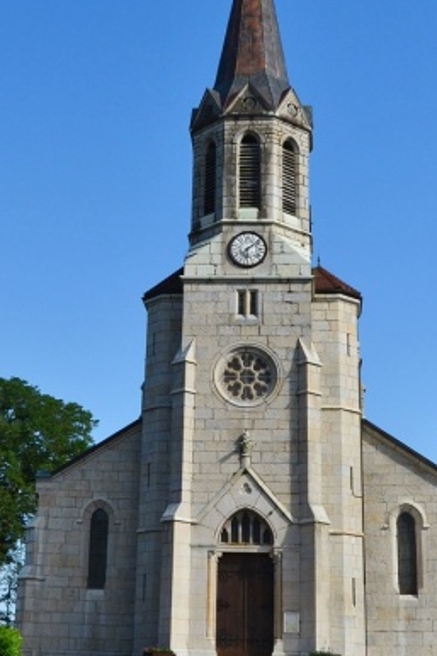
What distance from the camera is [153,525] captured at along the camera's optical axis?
4380 cm

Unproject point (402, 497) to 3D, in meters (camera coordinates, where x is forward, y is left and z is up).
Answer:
(45.33, -6.06, -5.53)

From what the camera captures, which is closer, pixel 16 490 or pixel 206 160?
pixel 206 160

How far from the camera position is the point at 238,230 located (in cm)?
4605

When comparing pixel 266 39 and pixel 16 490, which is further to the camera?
pixel 16 490

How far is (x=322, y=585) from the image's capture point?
41.9m

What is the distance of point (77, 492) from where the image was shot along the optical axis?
1833 inches

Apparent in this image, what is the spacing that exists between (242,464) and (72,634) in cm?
817

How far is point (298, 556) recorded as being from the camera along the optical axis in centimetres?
4241

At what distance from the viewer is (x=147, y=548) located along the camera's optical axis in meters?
43.9

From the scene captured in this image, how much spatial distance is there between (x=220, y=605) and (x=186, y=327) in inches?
355

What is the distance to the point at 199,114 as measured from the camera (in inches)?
1899

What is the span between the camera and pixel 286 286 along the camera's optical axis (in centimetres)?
4529

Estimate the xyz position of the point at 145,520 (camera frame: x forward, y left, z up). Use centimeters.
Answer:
(4422, 238, -619)

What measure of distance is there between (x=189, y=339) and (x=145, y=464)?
443 centimetres

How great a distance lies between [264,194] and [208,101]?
4391 mm

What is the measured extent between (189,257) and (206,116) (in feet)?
18.2

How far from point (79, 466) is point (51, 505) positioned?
5.29 feet

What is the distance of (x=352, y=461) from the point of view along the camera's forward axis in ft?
147

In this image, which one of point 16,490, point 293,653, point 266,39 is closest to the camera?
point 293,653

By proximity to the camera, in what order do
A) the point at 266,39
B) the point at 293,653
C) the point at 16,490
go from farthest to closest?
the point at 16,490 > the point at 266,39 > the point at 293,653

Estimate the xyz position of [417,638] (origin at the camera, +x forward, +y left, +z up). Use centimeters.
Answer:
(4369, -624, -968)
